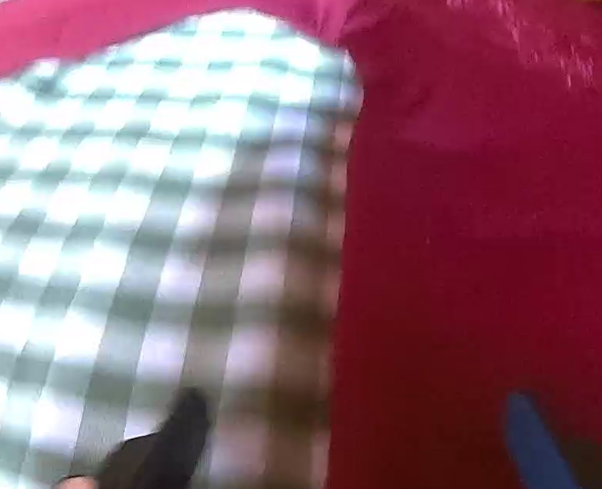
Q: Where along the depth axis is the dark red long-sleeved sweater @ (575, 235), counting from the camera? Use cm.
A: It's about 18.2 cm away.
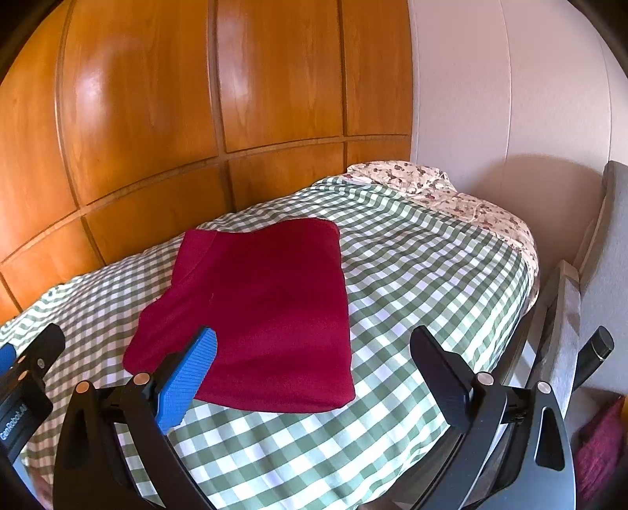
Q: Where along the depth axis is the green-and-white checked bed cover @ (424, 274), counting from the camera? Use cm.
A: It's about 32.9 cm away.
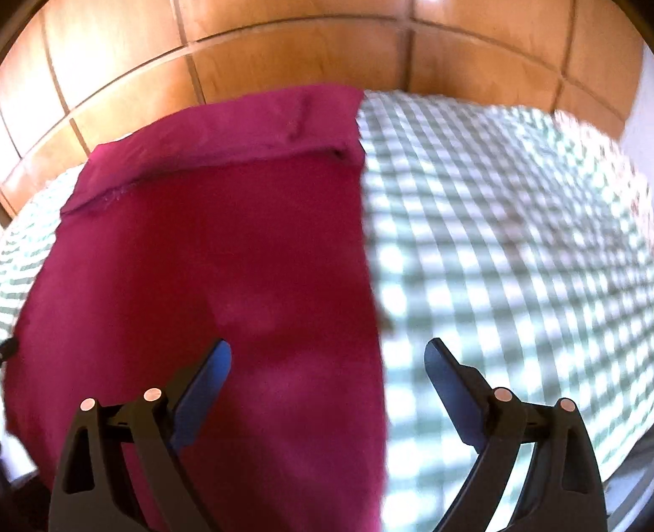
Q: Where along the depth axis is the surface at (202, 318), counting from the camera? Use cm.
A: It's about 14.7 cm away.
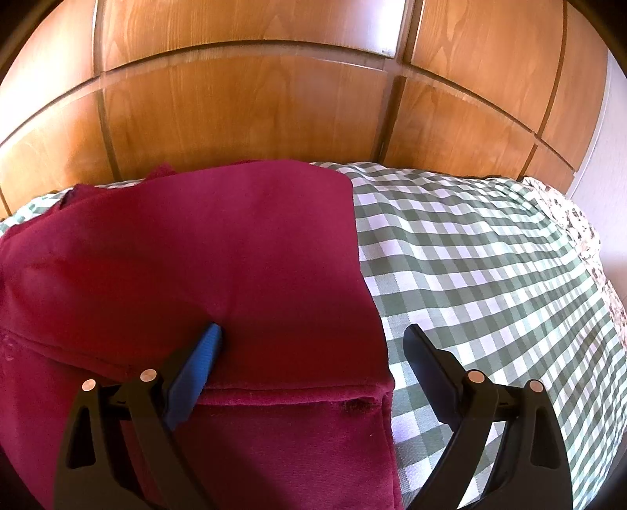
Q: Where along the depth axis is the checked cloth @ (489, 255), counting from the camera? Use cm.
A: It's about 19.5 cm away.
